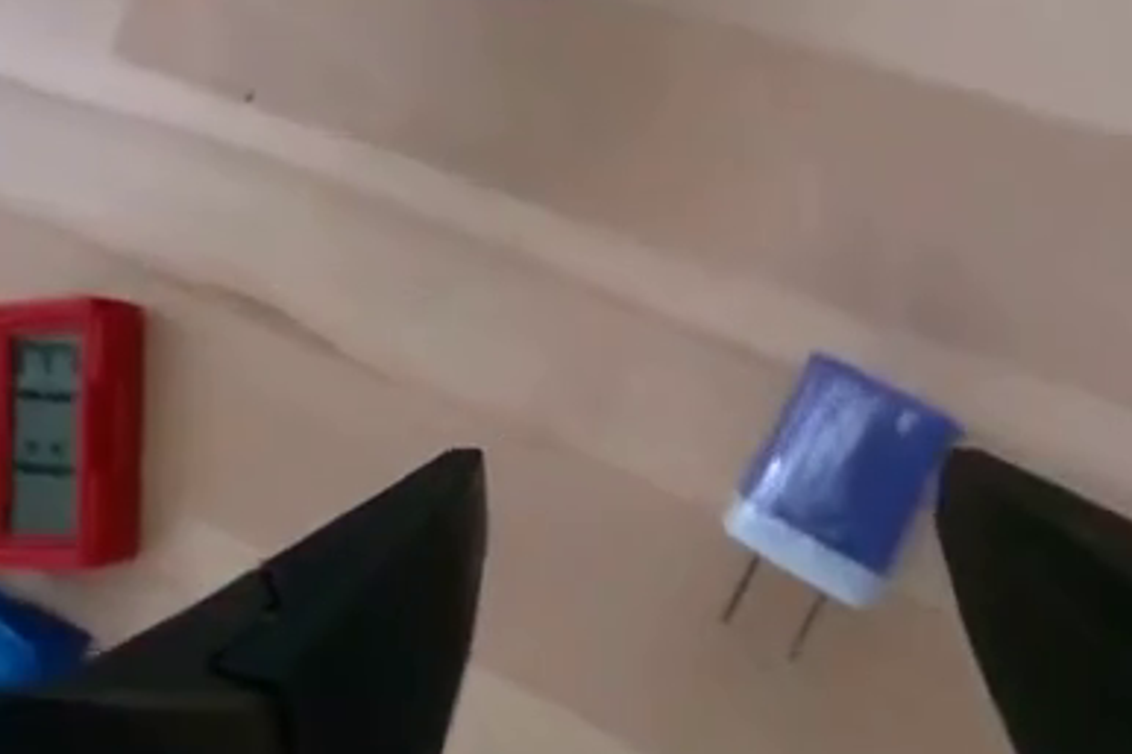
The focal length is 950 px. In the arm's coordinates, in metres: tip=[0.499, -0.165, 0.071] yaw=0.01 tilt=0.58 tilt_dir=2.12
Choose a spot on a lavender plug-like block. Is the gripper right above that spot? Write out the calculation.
Lavender plug-like block: pixel (843, 479)
Spot straight below the gripper: (798, 480)
Error right in the picture: about 0.007 m
Error up in the picture: about 0.001 m
Picture right, in the arm's axes = (cos(yaw), sin(yaw)) = (cos(0.01), sin(0.01)) = (1.000, 0.010)
Picture up, in the arm's axes = (-sin(yaw), cos(yaw)) = (-0.010, 1.000)
Move = error right * picture right + error up * picture up = 0.007 * (1.000, 0.010) + 0.001 * (-0.010, 1.000) = (0.007, 0.001) m
Goal = tip + move = (0.499, -0.165) + (0.007, 0.001) = (0.506, -0.164) m
Length of the move = sqrt(0.007^2 + 0.001^2) = 0.007 m
Lined up (within 0.02 m)? 0.007 < 0.02, so yes
